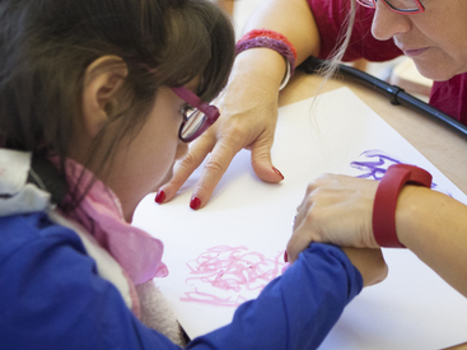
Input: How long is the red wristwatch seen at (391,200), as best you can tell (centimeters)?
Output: 6.3
